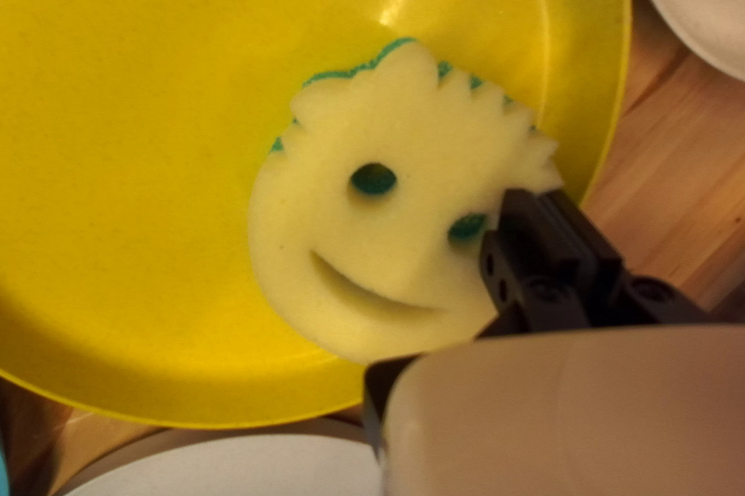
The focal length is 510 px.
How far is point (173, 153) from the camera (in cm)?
17.7
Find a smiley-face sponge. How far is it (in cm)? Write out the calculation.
Location: (371, 234)
Edge pixels: (323, 349), (461, 71)
Apparent span = √((461 - 323)² + (349 - 71)²) = 310 px
Real span ≈ 9.7 cm
Depth = focal length × real span / apparent span = 510 × 9.7 / 310 = 16.0 cm
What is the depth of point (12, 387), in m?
0.218
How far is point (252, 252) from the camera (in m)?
0.161
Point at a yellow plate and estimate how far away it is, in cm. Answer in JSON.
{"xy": [84, 171], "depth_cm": 17.4}
